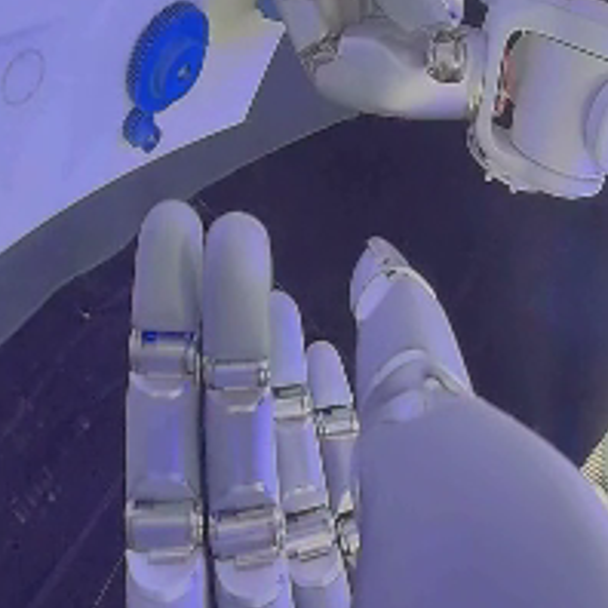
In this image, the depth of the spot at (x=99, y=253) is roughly 34.5 centimetres.
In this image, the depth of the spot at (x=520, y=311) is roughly 111.1 centimetres.
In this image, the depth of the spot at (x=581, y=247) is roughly 103.0 centimetres.
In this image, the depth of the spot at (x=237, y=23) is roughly 31.0 centimetres.
